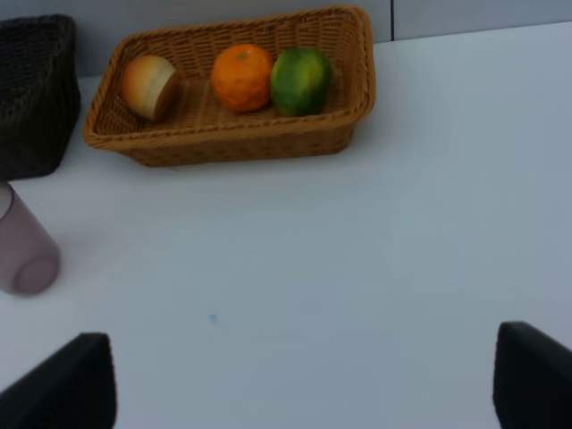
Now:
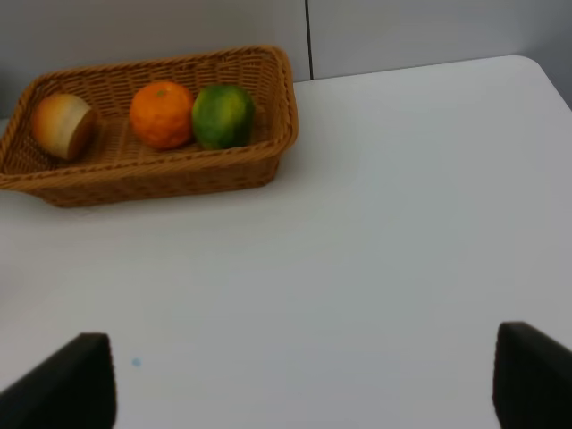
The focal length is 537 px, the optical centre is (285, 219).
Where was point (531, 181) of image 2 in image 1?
out of view
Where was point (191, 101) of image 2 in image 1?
[270, 64]
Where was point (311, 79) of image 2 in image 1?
[392, 39]
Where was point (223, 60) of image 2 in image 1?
[304, 21]
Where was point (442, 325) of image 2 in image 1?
[511, 304]
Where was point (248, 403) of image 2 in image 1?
[314, 363]
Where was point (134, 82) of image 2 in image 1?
[216, 43]
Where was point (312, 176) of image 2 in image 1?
[387, 144]
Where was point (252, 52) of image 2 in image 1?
[333, 12]
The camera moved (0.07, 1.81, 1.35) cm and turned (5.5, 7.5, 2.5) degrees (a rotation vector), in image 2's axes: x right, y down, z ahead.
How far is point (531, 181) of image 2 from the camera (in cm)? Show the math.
In image 1: out of view, so can't triangulate
Estimated depth ≈ 52.5 cm
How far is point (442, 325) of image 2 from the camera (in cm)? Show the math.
In image 1: (511, 304)
Lens distortion: small
Corrected for the turn = (511, 304) rotated by (-5.5, -7.5, -2.5) degrees = (440, 344)
Parallax in y = 344 - 325 = 19 px
Pixels from centre = 344 - 219 = 125 px
Depth = (focal length · move down - pixels from centre · move ahead) / parallax = (537 · 1.81 - 125 · 1.35) / 19 = (971.97 - 168.75) / 19 = 803.22 / 19 = 42.3 cm
